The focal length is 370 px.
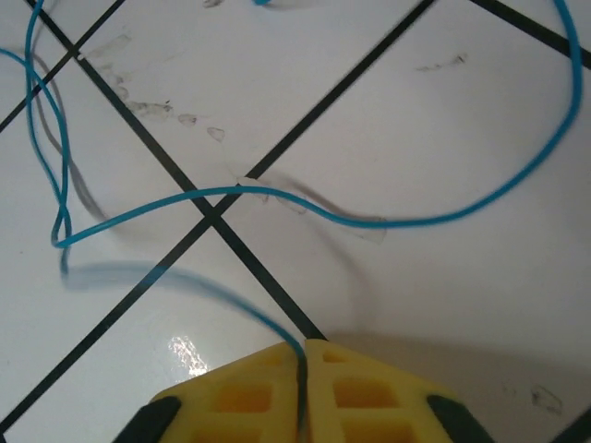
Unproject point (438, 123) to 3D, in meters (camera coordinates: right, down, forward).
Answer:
(0.039, -0.028, 0.099)

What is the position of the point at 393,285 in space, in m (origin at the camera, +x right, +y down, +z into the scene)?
(0.025, 0.015, 0.094)

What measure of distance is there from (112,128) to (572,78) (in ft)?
0.469

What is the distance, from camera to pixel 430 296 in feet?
0.297

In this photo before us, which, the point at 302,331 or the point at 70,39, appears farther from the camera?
the point at 70,39

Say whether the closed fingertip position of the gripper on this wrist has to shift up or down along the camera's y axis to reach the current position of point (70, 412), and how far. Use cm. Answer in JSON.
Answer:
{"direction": "down", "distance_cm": 2.3}

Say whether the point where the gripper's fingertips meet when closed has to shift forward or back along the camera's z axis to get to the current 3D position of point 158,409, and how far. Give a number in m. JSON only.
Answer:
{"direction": "back", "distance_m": 0.032}

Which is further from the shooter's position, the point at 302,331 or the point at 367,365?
the point at 302,331

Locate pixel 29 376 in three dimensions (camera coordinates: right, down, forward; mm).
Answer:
(-88, 50, 119)

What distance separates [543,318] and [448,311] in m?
0.020

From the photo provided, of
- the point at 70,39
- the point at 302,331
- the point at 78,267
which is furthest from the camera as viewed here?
the point at 70,39

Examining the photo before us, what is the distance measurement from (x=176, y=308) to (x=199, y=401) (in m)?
0.050

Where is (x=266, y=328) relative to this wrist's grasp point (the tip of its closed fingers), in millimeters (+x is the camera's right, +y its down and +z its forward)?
(-10, -6, 7)

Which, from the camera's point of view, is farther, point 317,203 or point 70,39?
point 70,39

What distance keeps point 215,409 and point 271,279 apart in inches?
1.71

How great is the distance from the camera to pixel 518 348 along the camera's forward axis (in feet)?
0.273

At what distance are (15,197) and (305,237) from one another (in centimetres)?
11.6

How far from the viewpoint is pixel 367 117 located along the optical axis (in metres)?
0.105

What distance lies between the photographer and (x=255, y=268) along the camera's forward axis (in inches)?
4.14

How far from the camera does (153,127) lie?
126mm

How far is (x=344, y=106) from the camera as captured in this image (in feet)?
0.354

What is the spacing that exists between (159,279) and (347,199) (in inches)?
2.47

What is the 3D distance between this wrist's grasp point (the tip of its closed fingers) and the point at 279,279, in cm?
2.2

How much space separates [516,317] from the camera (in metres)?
0.084

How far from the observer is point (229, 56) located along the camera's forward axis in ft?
0.407

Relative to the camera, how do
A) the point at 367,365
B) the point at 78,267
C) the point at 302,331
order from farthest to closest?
the point at 78,267
the point at 302,331
the point at 367,365

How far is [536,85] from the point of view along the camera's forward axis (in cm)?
9.4
